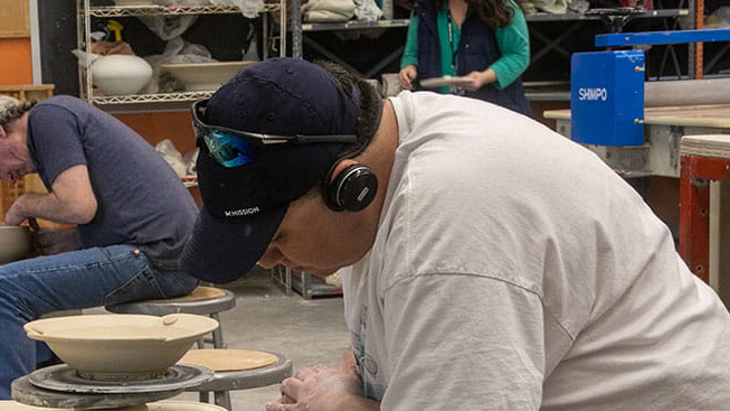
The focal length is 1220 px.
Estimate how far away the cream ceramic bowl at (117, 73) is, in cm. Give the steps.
Endpoints: (89, 72), (153, 72)
Real size ≈ 34.8 cm
Size in the image = 153 - 89 = 64 px
Depth = focal length * real size / size in the image = 1220 * 34.8 / 64 = 663.4 cm
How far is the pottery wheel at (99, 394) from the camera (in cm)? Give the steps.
Endpoints: (10, 384), (203, 385)
Real size ≈ 34.8 cm
Size in the image = sqrt((203 - 10)^2 + (385 - 384)^2) = 193 px
Depth = focal length * real size / size in the image = 1220 * 34.8 / 193 = 220.0 cm
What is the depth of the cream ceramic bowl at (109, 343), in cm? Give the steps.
Endpoints: (24, 326), (218, 326)
Real size ≈ 36.1 cm
Size in the image = 218 - 24 = 194 px
Depth = focal length * real size / size in the image = 1220 * 36.1 / 194 = 227.0 cm
